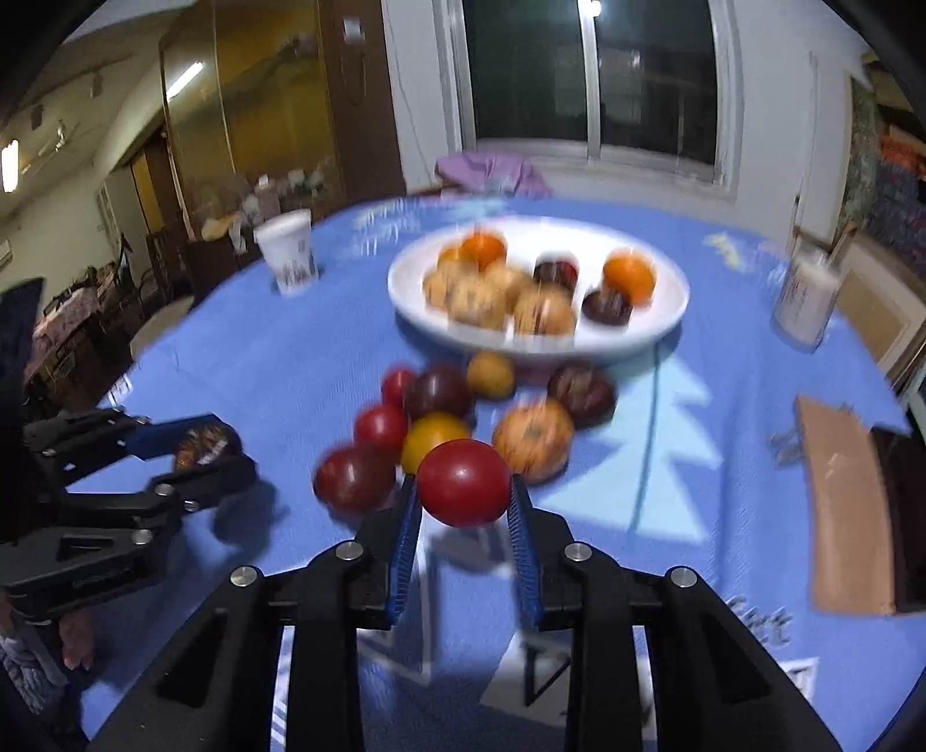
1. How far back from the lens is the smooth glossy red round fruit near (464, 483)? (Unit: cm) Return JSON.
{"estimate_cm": 10.5}
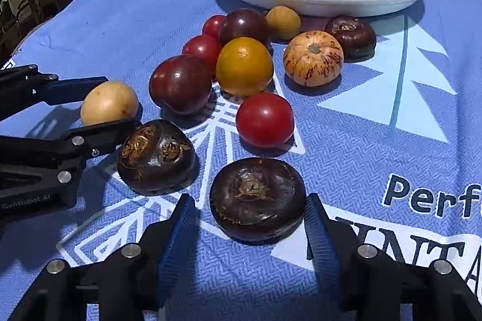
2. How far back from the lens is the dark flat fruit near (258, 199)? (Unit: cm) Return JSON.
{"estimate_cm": 11.2}
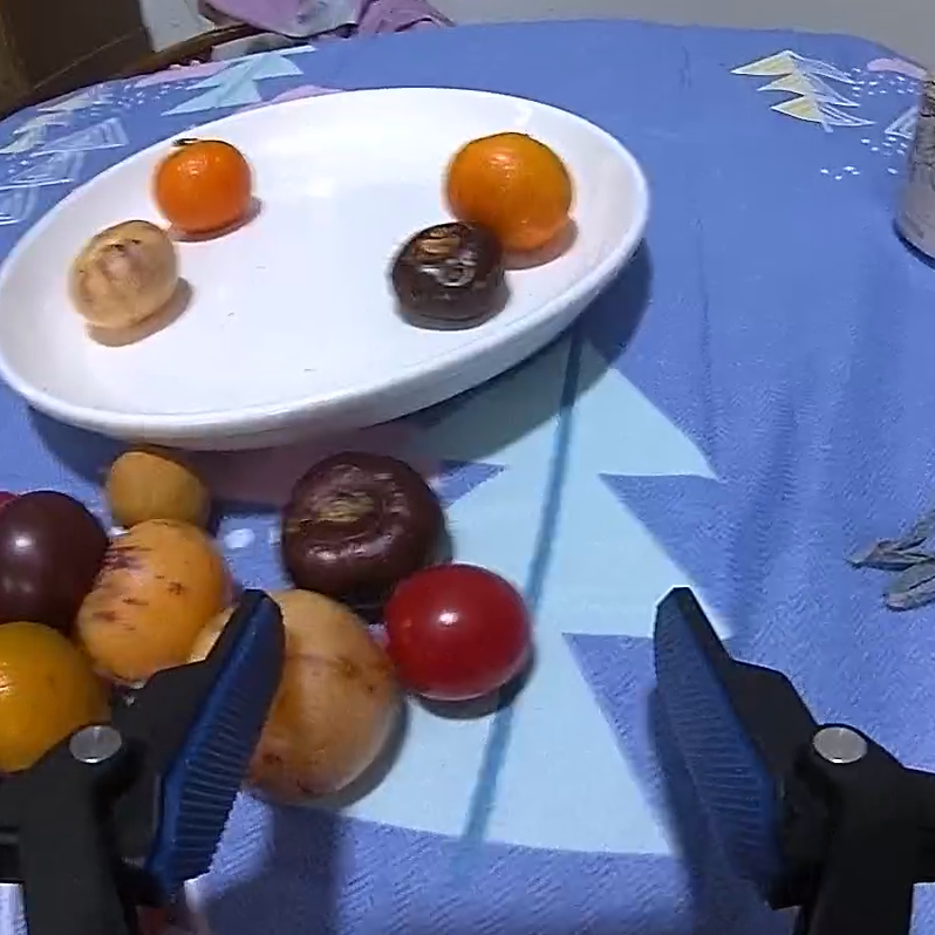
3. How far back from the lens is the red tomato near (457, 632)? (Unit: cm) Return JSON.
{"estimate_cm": 13.8}
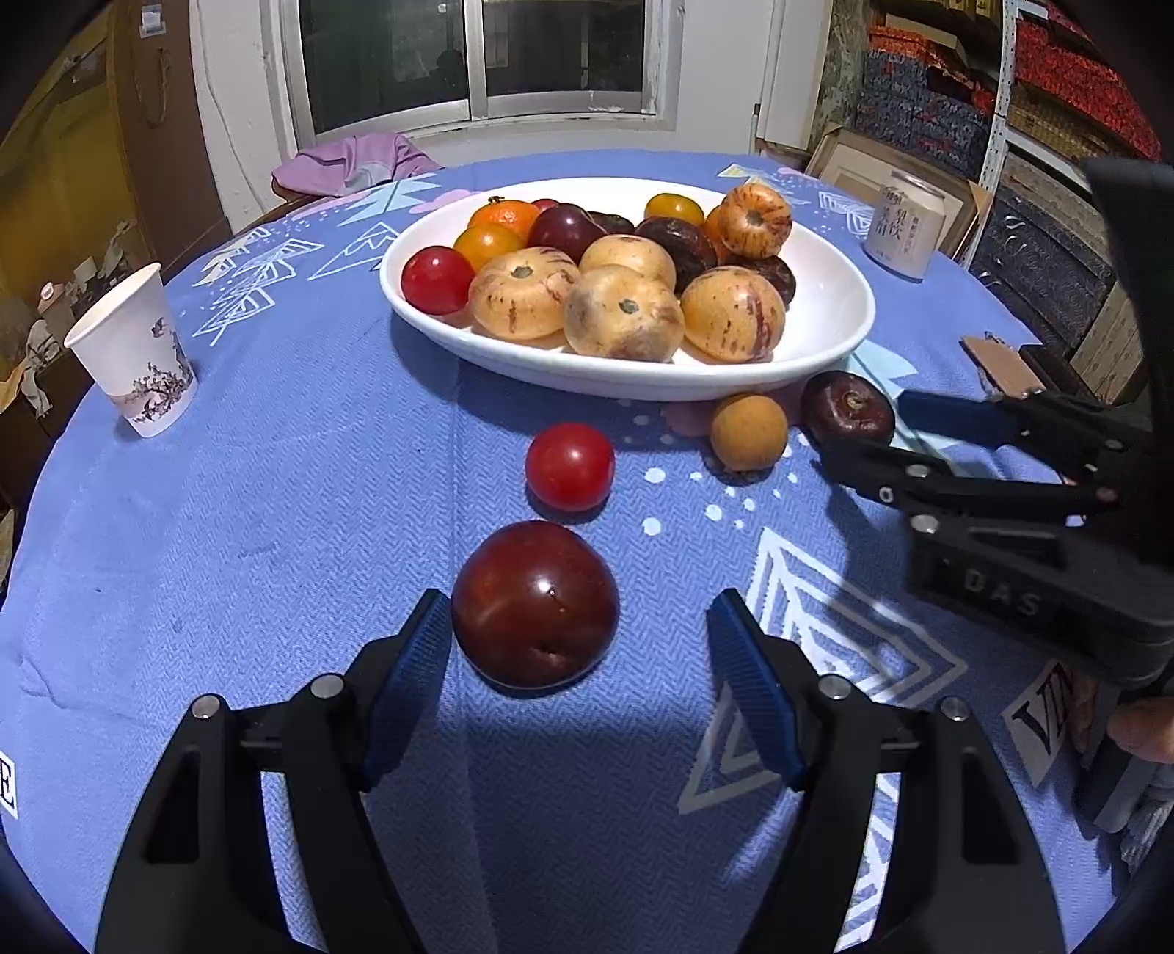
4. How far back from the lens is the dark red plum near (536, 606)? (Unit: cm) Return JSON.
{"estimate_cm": 9.3}
